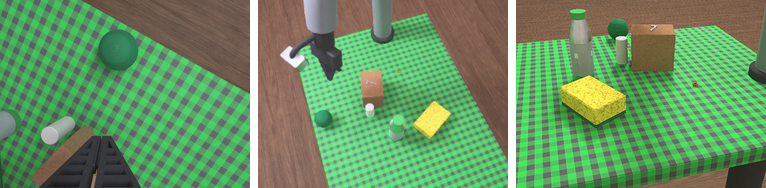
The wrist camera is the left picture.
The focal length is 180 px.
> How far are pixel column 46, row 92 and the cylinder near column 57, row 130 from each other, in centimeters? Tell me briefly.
roughly 9 cm
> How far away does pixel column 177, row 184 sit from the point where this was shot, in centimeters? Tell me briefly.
The camera is 30 cm from pixel column 177, row 184.
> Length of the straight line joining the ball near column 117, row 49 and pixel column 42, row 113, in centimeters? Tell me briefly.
~18 cm
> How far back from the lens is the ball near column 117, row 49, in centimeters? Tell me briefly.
The depth is 23 cm.
